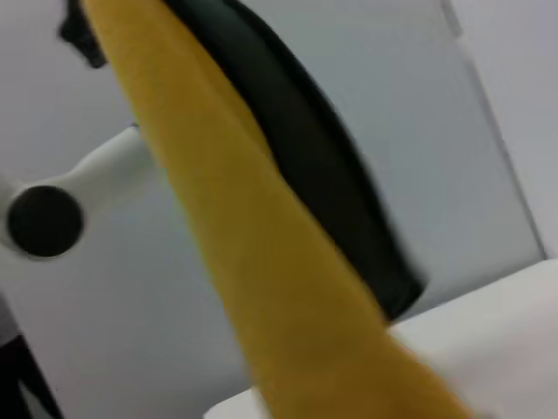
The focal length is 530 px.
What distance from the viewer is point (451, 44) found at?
0.793 meters

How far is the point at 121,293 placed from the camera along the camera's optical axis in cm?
79.3

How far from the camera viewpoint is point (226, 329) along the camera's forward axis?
0.812 metres

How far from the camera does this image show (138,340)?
801mm

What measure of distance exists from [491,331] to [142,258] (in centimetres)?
49.7

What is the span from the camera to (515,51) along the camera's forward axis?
702 mm

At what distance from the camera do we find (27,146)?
2.494ft

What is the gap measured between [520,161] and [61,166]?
26.72 inches

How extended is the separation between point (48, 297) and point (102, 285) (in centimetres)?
7.8

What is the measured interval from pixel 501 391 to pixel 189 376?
459 mm

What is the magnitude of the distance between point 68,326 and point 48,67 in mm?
375

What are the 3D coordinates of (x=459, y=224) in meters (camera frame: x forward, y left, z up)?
(0.829, -0.273, -0.022)

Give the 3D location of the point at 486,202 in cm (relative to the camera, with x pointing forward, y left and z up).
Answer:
(83.3, -31.5, 1.2)

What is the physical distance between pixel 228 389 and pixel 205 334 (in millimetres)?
95

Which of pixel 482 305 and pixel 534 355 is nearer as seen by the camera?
pixel 534 355

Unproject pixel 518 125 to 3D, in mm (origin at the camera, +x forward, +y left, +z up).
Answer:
(771, -337, 124)

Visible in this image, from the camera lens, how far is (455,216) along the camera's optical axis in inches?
32.50

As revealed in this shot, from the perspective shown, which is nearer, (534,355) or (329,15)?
(534,355)

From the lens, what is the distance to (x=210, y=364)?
0.816m

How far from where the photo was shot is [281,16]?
76.7 cm

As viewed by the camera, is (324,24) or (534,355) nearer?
(534,355)
